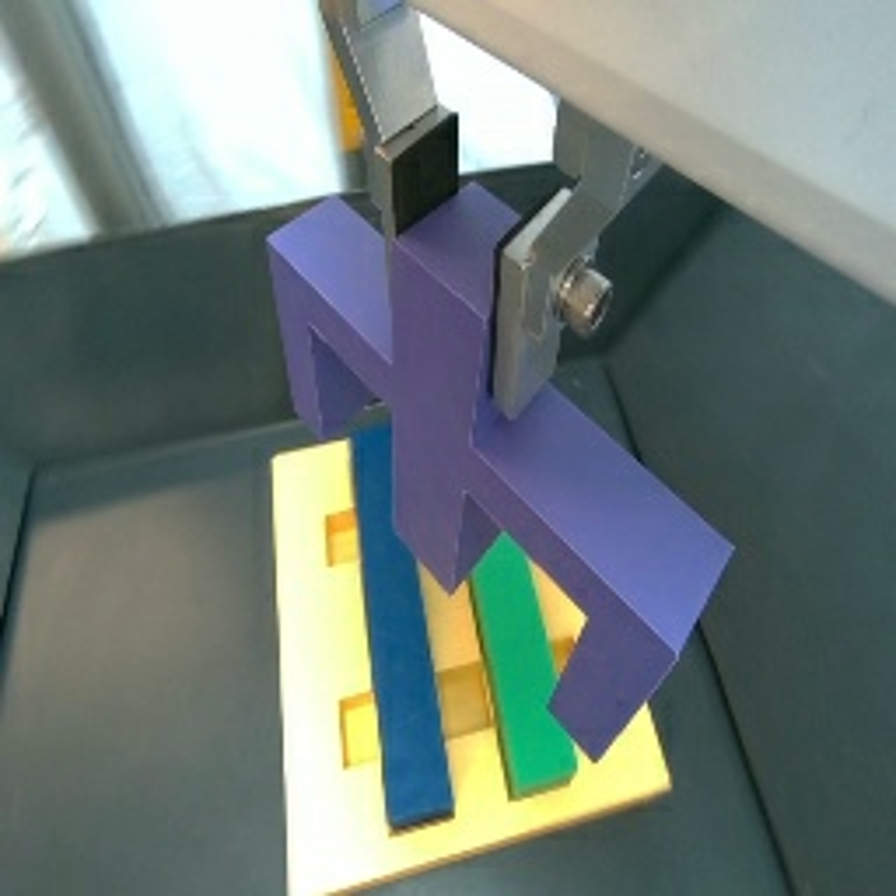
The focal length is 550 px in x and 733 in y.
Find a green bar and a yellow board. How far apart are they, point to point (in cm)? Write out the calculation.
Green bar: pixel (540, 754), depth ≈ 31.1 cm
Yellow board: pixel (341, 838), depth ≈ 31.7 cm
Offset in the image plane ≈ 12.2 cm
Depth offset = 31.7 - 31.1 = 0.6 cm
Straight-line distance = √(offset in the image plane² + depth offset²) = √(12.2² + 0.6²) = 12.2 cm
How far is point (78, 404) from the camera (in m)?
0.453
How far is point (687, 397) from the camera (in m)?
0.454
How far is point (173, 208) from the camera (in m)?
0.509
